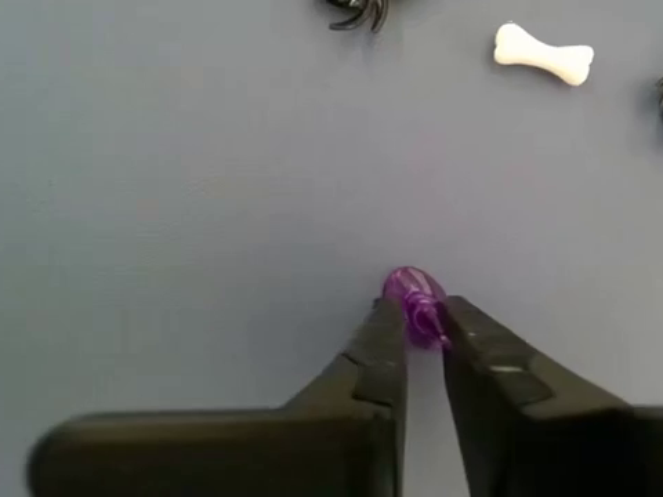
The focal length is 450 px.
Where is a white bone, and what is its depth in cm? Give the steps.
Position in the image: (565, 61)
Opposite edges: (496, 40), (588, 68)
Size in the image = sqrt((588 - 496)^2 + (68 - 40)^2) = 96 px
Actual size ≈ 2.5 cm
Depth = focal length * actual size / size in the image = 450 * 2.5 / 96 = 11.7 cm
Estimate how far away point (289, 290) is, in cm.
10.4
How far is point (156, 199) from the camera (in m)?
0.098
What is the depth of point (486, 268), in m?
0.113
